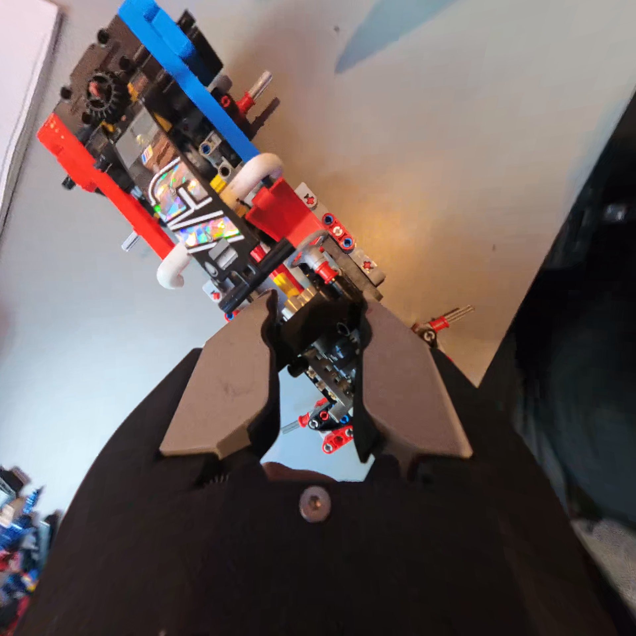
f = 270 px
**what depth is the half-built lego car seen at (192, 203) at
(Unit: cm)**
approximately 11 cm

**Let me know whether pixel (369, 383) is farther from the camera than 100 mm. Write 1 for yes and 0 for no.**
0

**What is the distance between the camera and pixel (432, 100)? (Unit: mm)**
approximately 147 mm

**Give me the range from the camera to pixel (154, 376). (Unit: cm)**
approximately 20 cm

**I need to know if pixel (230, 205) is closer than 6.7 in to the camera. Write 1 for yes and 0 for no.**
1

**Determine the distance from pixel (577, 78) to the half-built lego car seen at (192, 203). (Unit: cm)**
approximately 20 cm

